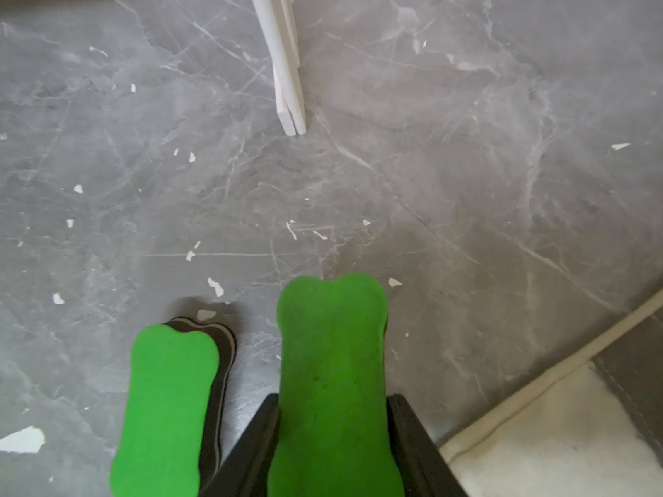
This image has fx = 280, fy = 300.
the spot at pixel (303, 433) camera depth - 3 in
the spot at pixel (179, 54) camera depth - 6 in
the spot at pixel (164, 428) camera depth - 5 in
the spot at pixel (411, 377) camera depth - 5 in
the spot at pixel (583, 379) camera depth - 5 in
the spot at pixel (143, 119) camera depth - 6 in
